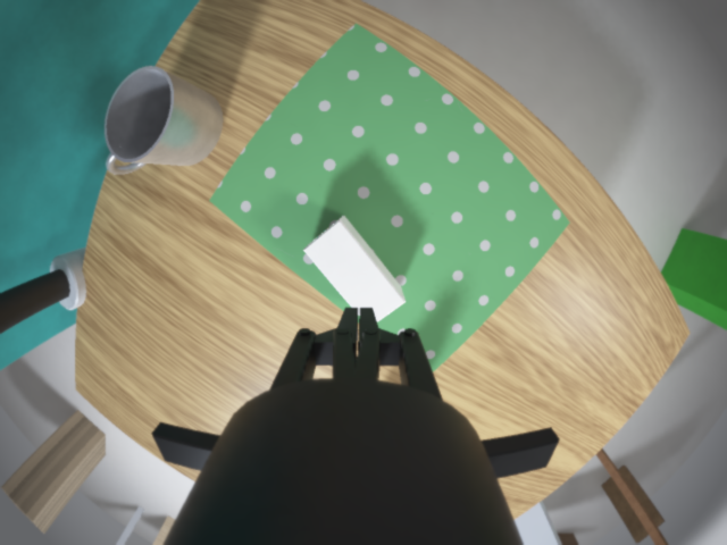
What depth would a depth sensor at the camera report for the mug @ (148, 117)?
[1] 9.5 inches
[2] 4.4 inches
[1]
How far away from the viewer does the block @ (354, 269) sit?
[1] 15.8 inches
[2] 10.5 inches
[2]
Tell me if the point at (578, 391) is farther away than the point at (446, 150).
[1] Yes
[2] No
[1]
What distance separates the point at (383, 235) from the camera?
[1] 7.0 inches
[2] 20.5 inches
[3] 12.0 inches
[3]
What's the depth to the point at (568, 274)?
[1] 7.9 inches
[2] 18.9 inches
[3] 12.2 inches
[3]
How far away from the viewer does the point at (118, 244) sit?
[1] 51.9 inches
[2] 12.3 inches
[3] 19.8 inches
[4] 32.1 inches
[2]
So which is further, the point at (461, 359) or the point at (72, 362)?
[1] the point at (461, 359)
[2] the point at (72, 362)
[2]
